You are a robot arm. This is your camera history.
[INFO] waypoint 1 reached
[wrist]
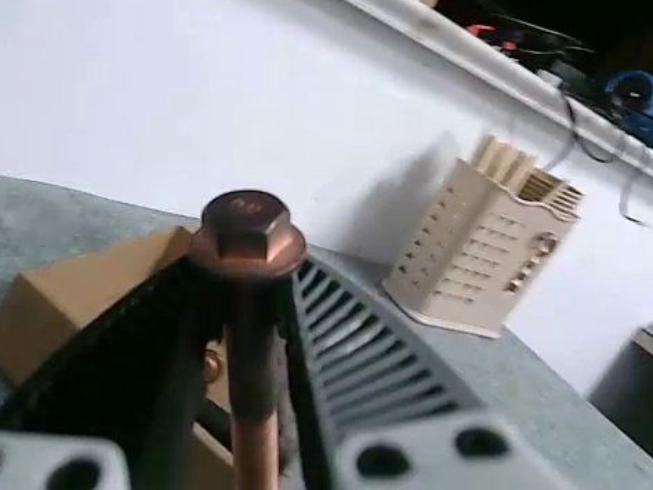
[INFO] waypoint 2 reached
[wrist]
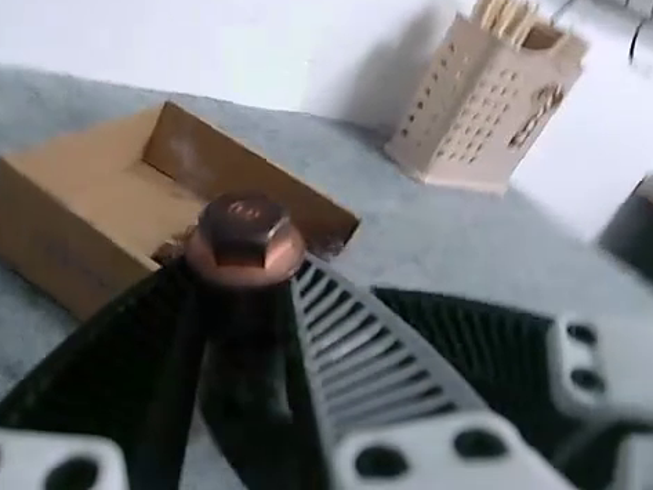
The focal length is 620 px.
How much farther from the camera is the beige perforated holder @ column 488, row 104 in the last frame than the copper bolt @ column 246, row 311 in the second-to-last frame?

0.478 meters

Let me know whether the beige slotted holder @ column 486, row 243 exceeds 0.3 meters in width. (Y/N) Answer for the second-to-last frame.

N

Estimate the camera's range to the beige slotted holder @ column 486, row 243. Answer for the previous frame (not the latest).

about 0.610 meters

